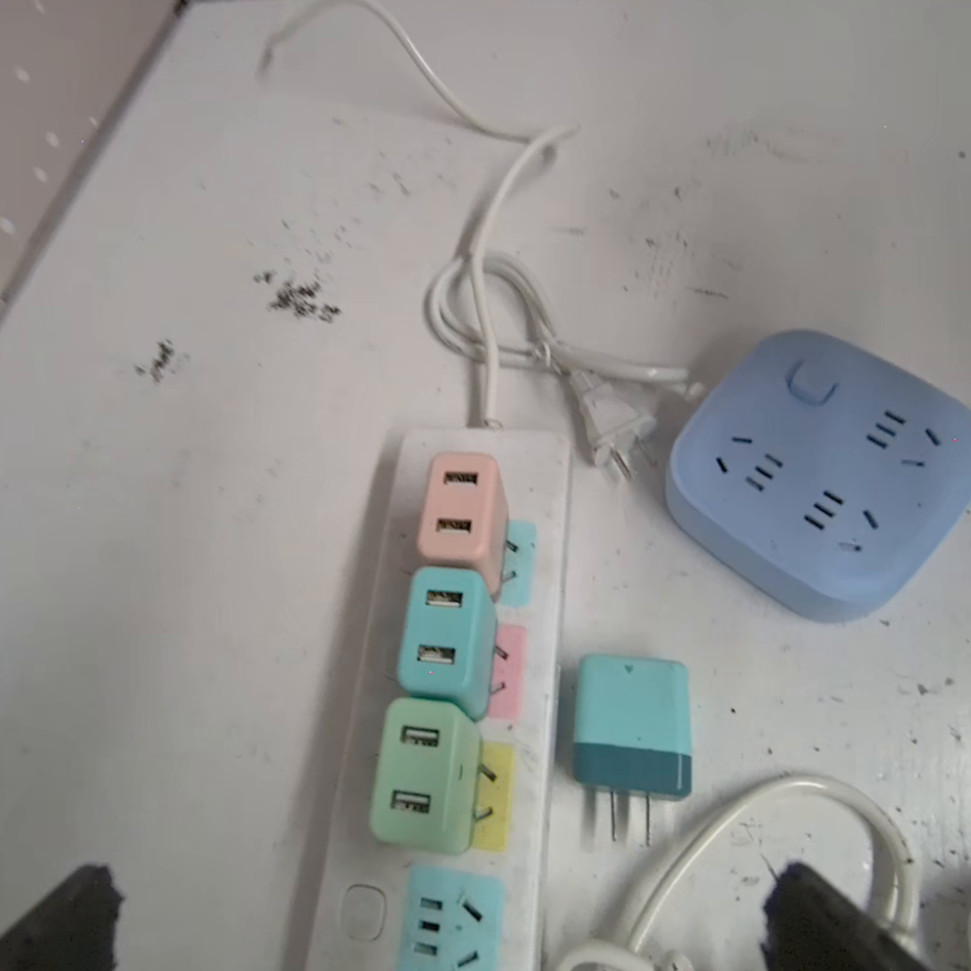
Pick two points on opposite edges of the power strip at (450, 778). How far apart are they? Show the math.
Actual size ≈ 7.7 cm
Edge pixels: (342, 765), (547, 790)
Size in the image = √((547 − 342)² + (790 − 765)²) = 207 px
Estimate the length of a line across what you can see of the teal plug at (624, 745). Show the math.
Actual size ≈ 4.1 cm
Edge pixels: (573, 745), (691, 745)
Size in the image = 691 − 573 = 118 px
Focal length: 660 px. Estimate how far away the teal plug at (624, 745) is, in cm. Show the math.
Depth = focal length × actual size / size in the image = 660 × 4.1 / 118 = 22.9 cm
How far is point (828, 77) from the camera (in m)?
0.38
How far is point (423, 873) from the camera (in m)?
0.23
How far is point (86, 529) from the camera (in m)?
0.36
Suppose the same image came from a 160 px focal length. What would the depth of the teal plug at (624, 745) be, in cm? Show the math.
Depth = focal length × actual size / size in the image = 160 × 4.1 / 118 = 5.6 cm
